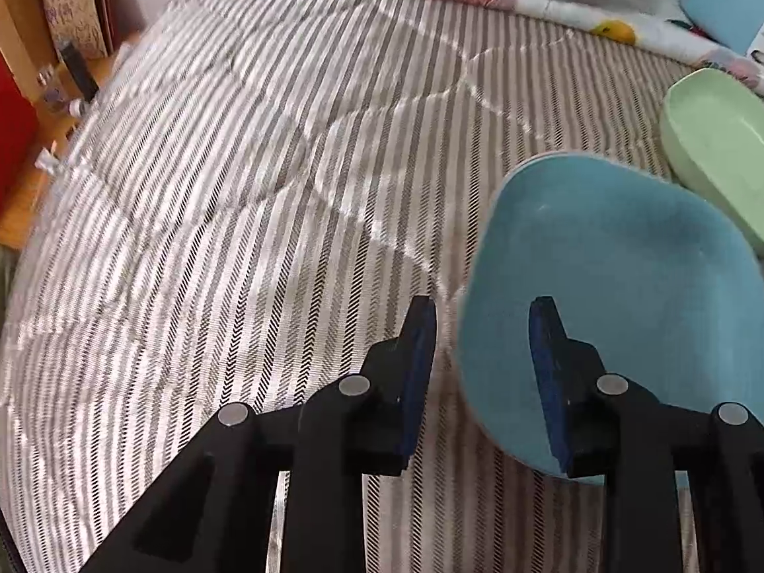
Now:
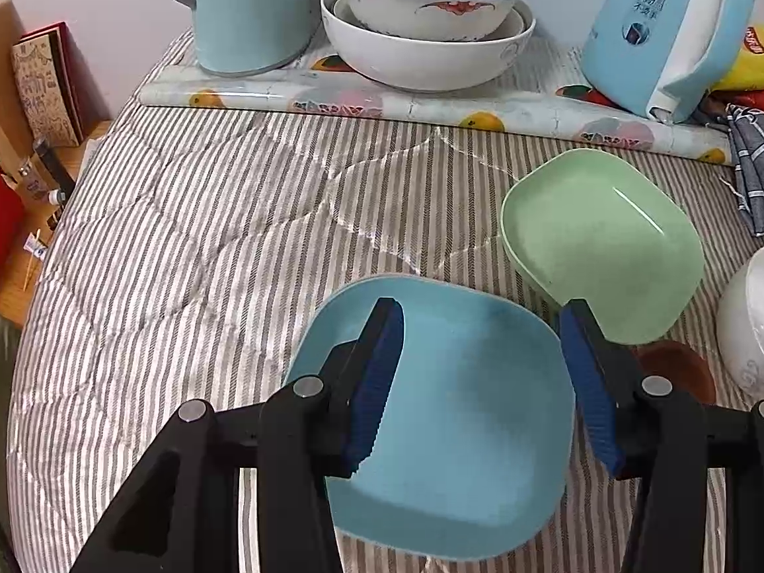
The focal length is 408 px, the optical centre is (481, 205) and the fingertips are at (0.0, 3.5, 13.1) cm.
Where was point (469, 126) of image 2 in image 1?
[602, 33]
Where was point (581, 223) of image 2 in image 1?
[717, 141]
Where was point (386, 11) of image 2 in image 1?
out of view
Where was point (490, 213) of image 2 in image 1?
[637, 117]
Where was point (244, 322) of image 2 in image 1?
[371, 210]
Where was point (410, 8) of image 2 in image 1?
out of view
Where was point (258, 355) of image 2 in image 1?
[393, 252]
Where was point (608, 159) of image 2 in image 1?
[735, 85]
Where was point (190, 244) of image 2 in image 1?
[285, 117]
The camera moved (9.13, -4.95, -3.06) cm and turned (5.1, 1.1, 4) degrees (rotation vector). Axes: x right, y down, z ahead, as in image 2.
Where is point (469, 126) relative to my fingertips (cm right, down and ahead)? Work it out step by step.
Match in image 1: (602, 33)
Lens distortion: too large to triangulate
Estimated depth ≈ 33.6 cm
Right of the camera = (x − centre x) × depth ÷ focal length = (469 − 481) × 33.6 ÷ 408 = -1.0 cm
Down from the camera = (y − centre y) × depth ÷ focal length = (126 − 205) × 33.6 ÷ 408 = -6.5 cm
Offset = (right, down, depth) − fingertips = (-1.0, -6.5, 33.6) − (0.0, 3.5, 13.1) = (-1.0, -10.0, 20.5) cm
Between the fingers? no
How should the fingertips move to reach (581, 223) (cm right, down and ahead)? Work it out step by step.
Match in image 1: (717, 141)
Lens distortion: too large to triangulate
Estimated depth ≈ 30.8 cm
Right of the camera ≈ 7.7 cm
Down from the camera ≈ 1.3 cm
Offset = (right, down, depth) − fingertips = (7.7, 1.3, 30.8) − (0.0, 3.5, 13.1) = (7.7, -2.2, 17.7) cm
Between the fingers? no
